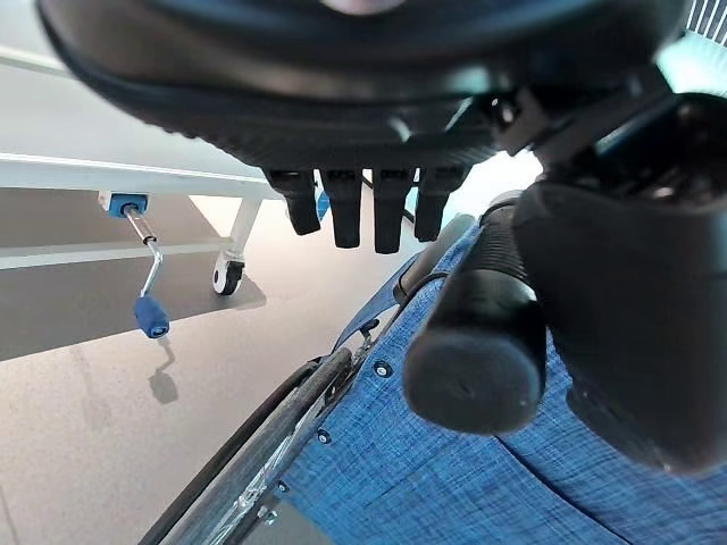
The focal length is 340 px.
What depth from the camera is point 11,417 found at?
1.612 ft

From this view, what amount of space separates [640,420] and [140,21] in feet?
0.347

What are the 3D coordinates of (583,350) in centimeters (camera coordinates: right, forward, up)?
(4.1, 6.9, -1.3)

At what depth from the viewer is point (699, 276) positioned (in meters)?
0.048

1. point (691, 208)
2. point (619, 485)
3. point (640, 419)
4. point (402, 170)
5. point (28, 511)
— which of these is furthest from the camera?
point (28, 511)

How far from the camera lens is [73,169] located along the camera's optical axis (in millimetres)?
413

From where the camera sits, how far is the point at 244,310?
0.879 meters

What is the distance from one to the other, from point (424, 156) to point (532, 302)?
4.2 centimetres

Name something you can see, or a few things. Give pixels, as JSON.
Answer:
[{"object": "blue-tipped crank", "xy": [145, 285]}]

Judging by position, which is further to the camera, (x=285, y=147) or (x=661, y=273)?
(x=285, y=147)

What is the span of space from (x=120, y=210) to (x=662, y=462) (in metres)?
0.631

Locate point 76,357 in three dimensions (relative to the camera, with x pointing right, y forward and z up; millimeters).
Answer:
(-529, 597, -125)

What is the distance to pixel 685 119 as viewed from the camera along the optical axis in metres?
0.046

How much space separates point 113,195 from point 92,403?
0.343 metres

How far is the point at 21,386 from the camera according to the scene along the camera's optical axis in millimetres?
524

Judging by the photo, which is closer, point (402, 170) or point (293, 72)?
point (293, 72)

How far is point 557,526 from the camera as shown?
22.8 centimetres

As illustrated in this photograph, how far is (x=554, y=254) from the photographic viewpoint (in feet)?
0.204
